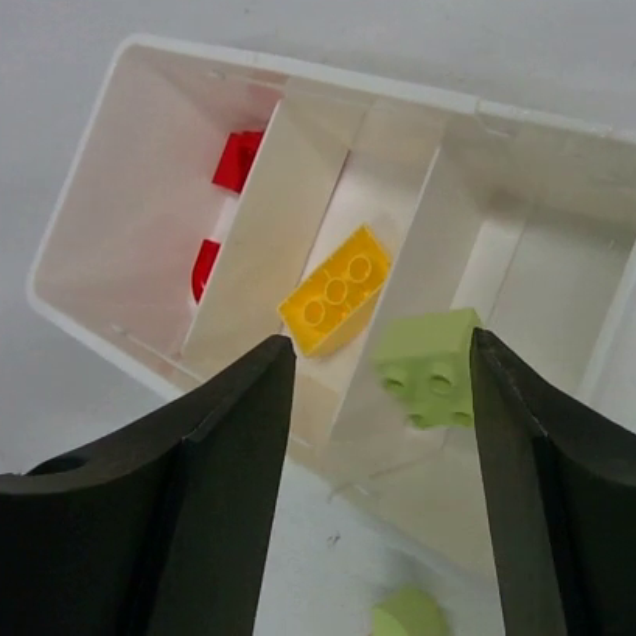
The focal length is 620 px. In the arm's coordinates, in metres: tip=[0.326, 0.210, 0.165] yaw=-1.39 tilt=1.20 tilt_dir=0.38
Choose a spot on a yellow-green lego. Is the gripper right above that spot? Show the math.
Yellow-green lego: at (408, 613)
Spot straight below the gripper: (445, 363)
Error right in the image: about -0.062 m
Error up in the image: about -0.092 m
Image right, in the arm's axes = (cos(yaw), sin(yaw)) = (cos(-1.39), sin(-1.39)) = (0.180, -0.984)
Image up, in the arm's axes = (-sin(yaw), cos(yaw)) = (0.984, 0.180)
Move = error right * image right + error up * image up = -0.062 * (0.180, -0.984) + (-0.092) * (0.984, 0.180) = (-0.102, 0.044) m
Target = tip + move = (0.326, 0.210) + (-0.102, 0.044) = (0.224, 0.254) m
Distance to move = sqrt((-0.102)^2 + 0.044^2) = 0.111 m
Lined up (within 0.02 m)? 0.111 >= 0.02, so no
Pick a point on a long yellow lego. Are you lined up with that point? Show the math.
Long yellow lego: at (328, 308)
Spot straight below the gripper: (445, 363)
Error right in the image: about -0.090 m
Error up in the image: about 0.041 m
Image right, in the arm's axes = (cos(yaw), sin(yaw)) = (cos(-1.39), sin(-1.39)) = (0.180, -0.984)
Image up, in the arm's axes = (-sin(yaw), cos(yaw)) = (0.984, 0.180)
Move = error right * image right + error up * image up = -0.090 * (0.180, -0.984) + 0.041 * (0.984, 0.180) = (0.024, 0.096) m
Target = tip + move = (0.326, 0.210) + (0.024, 0.096) = (0.350, 0.306) m
Distance to move = sqrt(0.024^2 + 0.096^2) = 0.099 m
Lined up (within 0.02 m)? 0.099 >= 0.02, so no
